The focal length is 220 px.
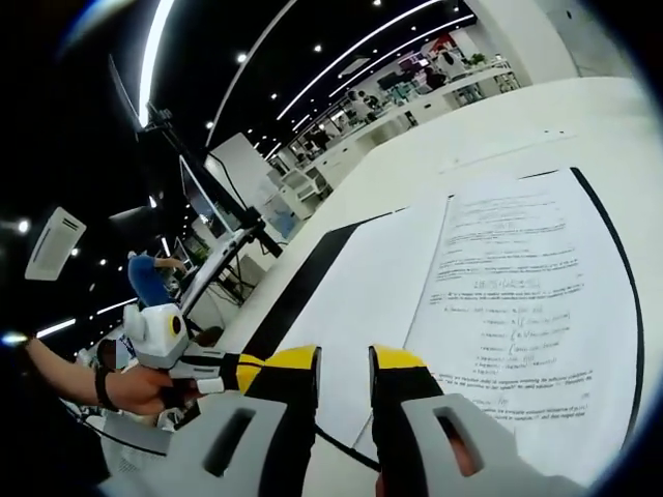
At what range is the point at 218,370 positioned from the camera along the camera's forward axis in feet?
0.66

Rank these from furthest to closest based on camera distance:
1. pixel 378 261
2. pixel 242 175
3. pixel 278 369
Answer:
1. pixel 242 175
2. pixel 378 261
3. pixel 278 369

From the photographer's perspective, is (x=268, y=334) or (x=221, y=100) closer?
(x=268, y=334)

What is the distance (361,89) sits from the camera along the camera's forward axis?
15.083ft

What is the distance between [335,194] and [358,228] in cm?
38.5

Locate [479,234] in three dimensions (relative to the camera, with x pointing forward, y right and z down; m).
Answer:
(0.184, 0.138, -0.019)

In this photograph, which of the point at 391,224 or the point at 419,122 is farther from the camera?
the point at 419,122

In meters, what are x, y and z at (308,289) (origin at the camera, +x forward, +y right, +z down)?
(0.349, -0.050, 0.058)

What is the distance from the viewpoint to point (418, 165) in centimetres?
45.5

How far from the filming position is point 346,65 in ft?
13.66

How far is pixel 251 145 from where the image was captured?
4.32m

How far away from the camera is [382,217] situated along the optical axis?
36.5 centimetres

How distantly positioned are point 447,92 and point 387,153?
5.532ft

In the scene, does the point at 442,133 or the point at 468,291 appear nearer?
the point at 468,291

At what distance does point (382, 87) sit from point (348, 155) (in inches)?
139.57

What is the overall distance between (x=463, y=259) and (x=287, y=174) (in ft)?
11.13

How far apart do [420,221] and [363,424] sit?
0.24 metres

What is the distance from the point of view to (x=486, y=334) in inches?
4.57

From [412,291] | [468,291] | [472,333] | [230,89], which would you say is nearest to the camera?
[472,333]

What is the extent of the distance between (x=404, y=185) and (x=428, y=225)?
18.8 centimetres

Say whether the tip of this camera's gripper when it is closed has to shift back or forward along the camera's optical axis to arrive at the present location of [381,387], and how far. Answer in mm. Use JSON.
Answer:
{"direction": "back", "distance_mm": 56}

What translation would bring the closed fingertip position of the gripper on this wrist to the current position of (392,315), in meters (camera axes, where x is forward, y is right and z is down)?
(0.066, 0.044, -0.005)

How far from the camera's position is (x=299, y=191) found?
3.32 meters

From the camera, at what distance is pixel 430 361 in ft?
0.43

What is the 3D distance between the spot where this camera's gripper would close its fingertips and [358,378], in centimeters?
5.5

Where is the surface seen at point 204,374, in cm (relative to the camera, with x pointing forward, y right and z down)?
(18.8, -15.4, 13.8)

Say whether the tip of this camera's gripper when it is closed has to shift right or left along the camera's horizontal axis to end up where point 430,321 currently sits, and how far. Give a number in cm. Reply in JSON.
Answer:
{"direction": "right", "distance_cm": 6.8}
